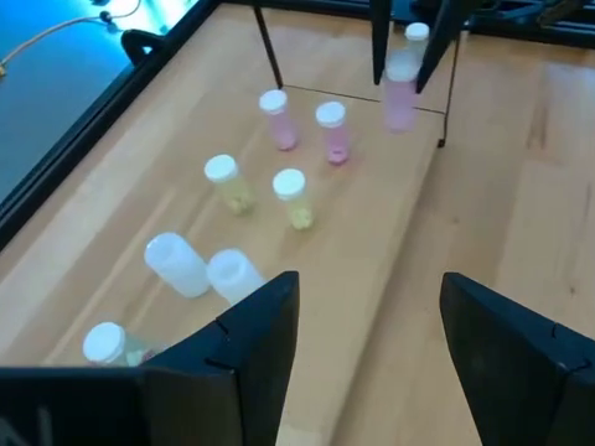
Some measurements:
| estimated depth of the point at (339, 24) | 614mm |
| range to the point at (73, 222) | 495mm |
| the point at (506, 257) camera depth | 366mm |
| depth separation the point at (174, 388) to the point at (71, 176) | 493mm |
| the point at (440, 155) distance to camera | 444mm |
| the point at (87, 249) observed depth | 469mm |
